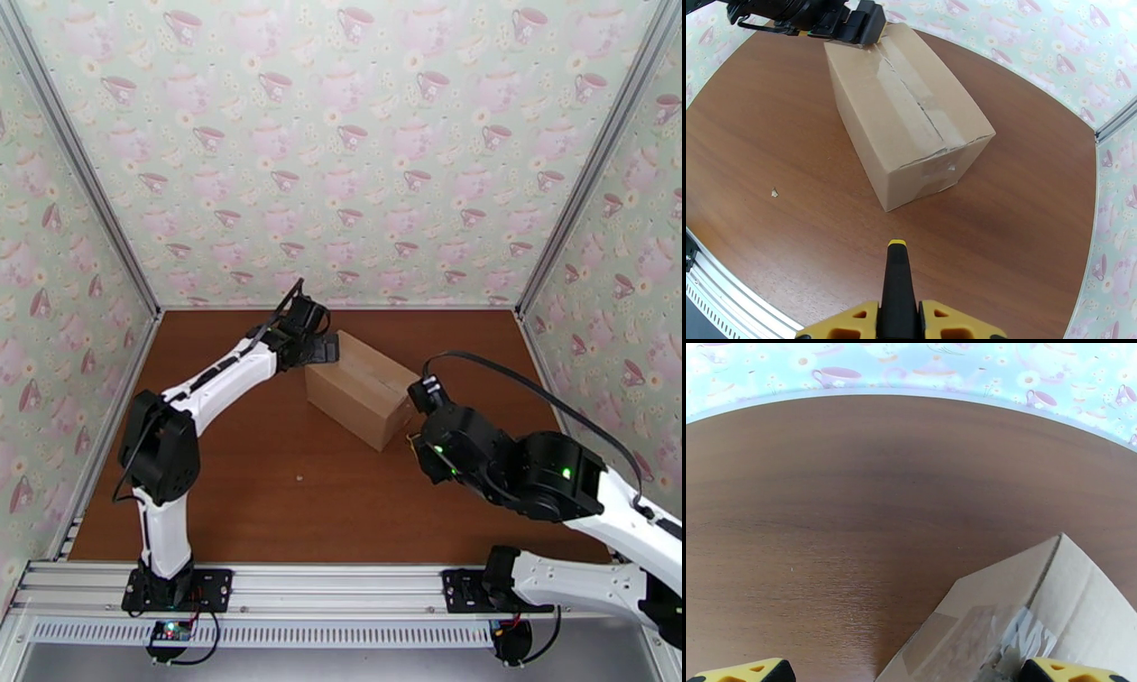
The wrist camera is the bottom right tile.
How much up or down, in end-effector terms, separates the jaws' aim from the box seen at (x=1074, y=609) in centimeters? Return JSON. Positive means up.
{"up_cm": 1.6}
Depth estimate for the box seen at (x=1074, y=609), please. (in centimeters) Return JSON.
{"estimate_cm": 9.4}
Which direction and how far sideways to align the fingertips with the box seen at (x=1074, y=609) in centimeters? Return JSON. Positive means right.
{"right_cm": 6.8}
